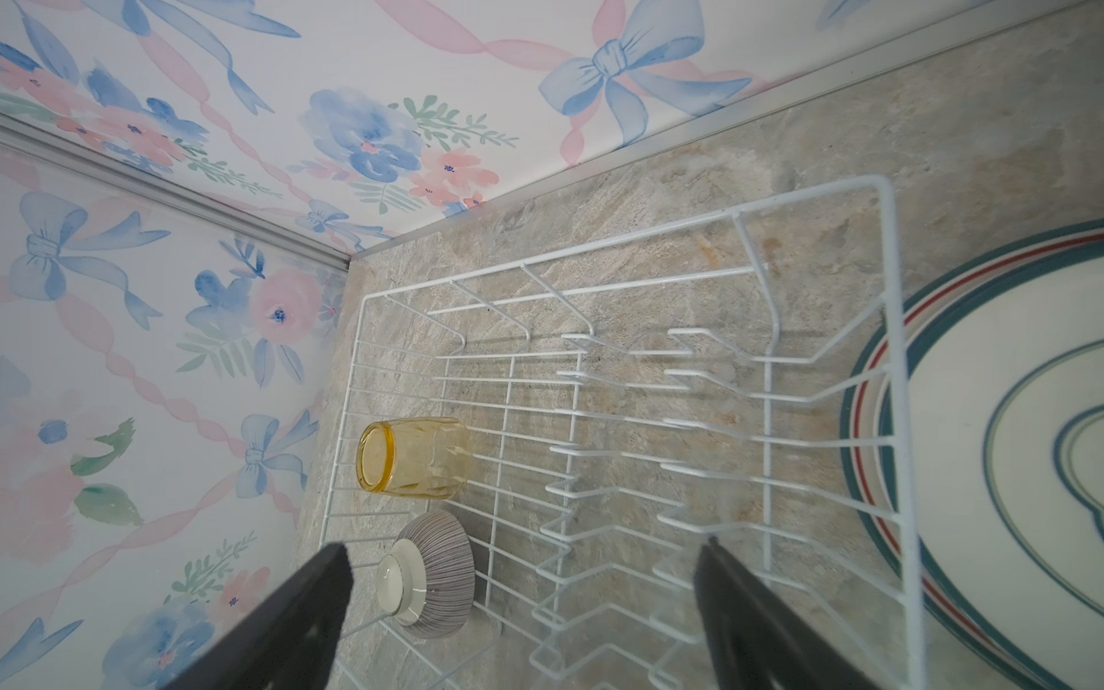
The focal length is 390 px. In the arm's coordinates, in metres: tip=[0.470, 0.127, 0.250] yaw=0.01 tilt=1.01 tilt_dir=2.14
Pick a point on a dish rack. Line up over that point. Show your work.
Dish rack: at (653, 434)
Where the gripper would land: (739, 515)
Offset right in the picture ≈ -0.054 m
Offset up in the picture ≈ 0.056 m
Picture right, in the arm's axes = (cos(yaw), sin(yaw)) = (cos(0.01), sin(0.01)) = (1.000, 0.010)
Picture up, in the arm's axes = (-sin(yaw), cos(yaw)) = (-0.010, 1.000)
Move = offset right * picture right + offset up * picture up = -0.054 * (1.000, 0.010) + 0.056 * (-0.010, 1.000) = (-0.055, 0.055) m
Goal = tip + move = (0.470, 0.127) + (-0.055, 0.055) = (0.415, 0.182) m
Distance to move = sqrt((-0.055)^2 + 0.055^2) = 0.078 m
Lined up before the move (within 0.02 m)? 0.078 >= 0.02, so no
